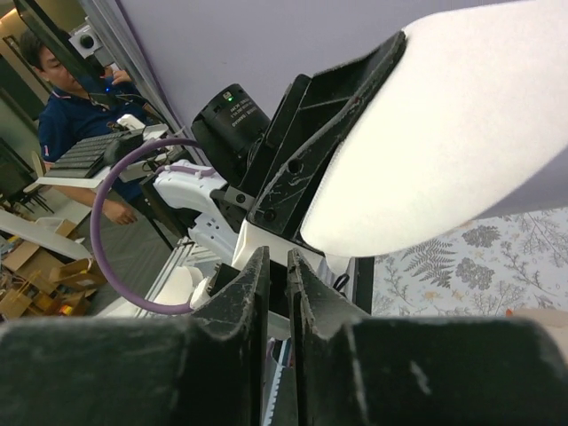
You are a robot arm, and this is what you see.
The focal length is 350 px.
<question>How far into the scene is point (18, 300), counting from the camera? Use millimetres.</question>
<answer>~2461 mm</answer>
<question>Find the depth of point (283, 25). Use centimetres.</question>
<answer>~57.9 cm</answer>
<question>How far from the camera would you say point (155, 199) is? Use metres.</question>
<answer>~0.533 m</answer>
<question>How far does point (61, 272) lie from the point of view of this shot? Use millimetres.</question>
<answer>~2683 mm</answer>
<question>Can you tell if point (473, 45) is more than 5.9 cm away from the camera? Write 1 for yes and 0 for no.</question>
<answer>1</answer>
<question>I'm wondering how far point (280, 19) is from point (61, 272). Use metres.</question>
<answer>~2.828 m</answer>
